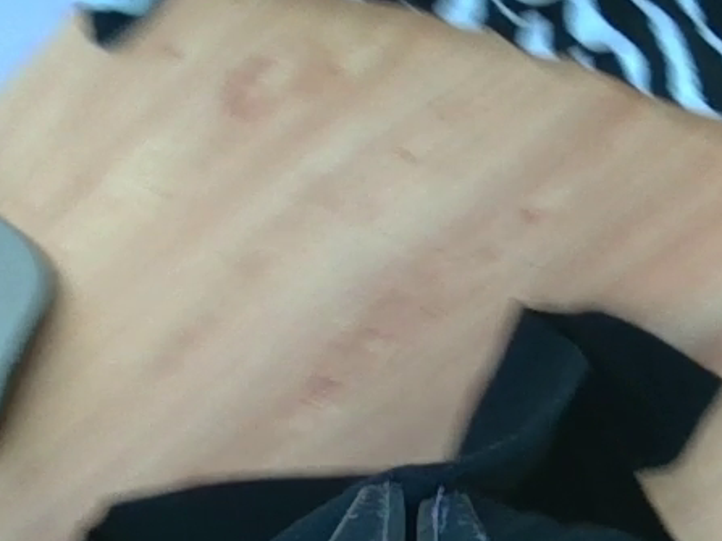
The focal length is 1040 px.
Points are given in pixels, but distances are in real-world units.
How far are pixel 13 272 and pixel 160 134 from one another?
137 mm

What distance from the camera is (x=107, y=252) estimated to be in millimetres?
683

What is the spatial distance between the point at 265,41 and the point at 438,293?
20.3 cm

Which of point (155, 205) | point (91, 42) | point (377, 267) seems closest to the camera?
point (377, 267)

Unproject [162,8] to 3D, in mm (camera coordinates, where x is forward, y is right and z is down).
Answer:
(701, -127, -167)

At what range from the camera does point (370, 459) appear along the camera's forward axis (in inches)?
21.86

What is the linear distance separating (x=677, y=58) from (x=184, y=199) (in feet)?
1.067

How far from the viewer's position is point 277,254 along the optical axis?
2.020 ft

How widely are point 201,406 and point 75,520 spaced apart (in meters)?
0.118

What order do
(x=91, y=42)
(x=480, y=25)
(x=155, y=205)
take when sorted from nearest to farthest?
(x=480, y=25) < (x=155, y=205) < (x=91, y=42)

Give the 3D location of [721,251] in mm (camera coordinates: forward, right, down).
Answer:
(487, 170, -9)

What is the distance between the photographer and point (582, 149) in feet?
1.750

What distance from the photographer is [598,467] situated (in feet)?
1.561

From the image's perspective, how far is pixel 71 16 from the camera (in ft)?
2.451

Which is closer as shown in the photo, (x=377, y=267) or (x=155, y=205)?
(x=377, y=267)

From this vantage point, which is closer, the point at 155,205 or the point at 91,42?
the point at 155,205

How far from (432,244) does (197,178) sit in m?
0.172

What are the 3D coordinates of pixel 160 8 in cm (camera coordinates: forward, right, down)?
(70.3, -12.9, -16.7)

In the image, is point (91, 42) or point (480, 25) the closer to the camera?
point (480, 25)

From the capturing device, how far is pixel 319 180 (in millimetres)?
611

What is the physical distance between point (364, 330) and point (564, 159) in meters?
0.141

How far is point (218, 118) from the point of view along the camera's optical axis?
2.160ft

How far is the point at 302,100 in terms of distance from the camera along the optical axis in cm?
62.9
